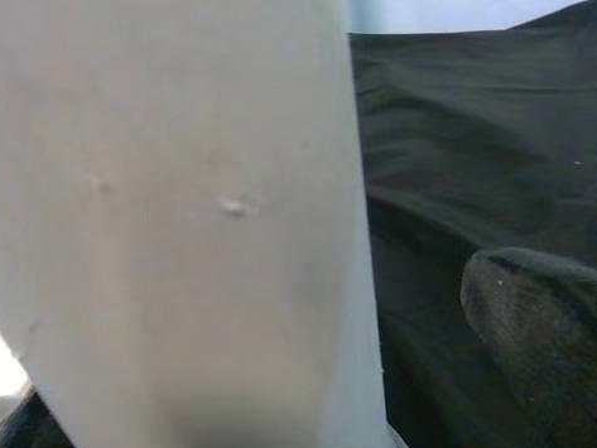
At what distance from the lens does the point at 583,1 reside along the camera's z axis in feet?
1.593

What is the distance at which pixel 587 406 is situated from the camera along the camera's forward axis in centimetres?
7.0

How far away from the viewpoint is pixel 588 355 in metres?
0.070

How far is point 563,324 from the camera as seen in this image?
0.240 ft

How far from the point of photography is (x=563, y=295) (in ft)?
0.241
